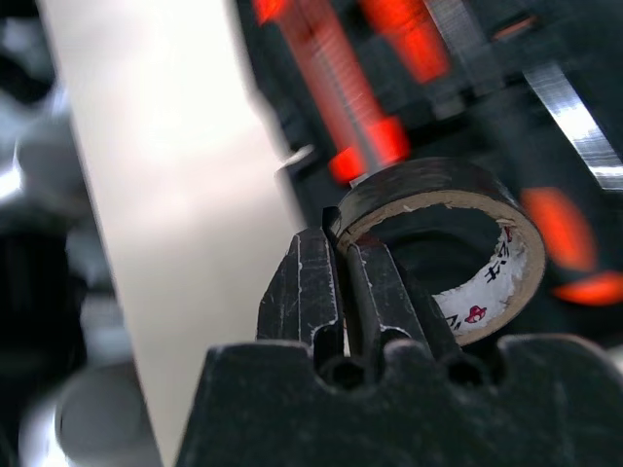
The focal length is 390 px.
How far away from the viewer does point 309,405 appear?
52mm

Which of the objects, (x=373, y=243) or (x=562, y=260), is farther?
(x=562, y=260)

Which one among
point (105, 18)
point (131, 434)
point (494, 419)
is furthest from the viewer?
point (131, 434)

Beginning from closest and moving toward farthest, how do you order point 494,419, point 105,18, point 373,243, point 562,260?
point 494,419, point 373,243, point 562,260, point 105,18

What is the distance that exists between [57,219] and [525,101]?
1.231 feet

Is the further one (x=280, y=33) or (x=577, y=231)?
(x=280, y=33)

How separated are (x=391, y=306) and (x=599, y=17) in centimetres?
17.4

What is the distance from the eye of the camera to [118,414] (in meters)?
0.295

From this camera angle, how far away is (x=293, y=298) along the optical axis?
2.72 inches

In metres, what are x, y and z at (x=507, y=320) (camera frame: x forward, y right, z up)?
(0.118, 0.062, -0.028)

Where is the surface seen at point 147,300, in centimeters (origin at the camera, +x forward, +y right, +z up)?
(18.3, -7.6, -3.3)

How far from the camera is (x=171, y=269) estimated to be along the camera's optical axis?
18.5cm

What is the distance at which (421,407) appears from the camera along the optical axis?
5.1 cm

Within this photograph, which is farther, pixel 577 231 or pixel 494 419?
pixel 577 231

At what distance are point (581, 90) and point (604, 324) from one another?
3.65 inches

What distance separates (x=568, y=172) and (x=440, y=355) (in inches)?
4.86

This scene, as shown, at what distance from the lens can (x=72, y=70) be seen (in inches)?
8.89

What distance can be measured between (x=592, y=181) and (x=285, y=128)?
4.88 inches

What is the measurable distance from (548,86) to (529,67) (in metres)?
0.011

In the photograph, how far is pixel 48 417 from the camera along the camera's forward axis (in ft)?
0.881

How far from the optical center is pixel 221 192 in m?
0.191

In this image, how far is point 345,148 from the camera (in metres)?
0.165

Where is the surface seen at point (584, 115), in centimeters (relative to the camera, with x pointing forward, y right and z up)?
(15.3, 11.1, 4.6)
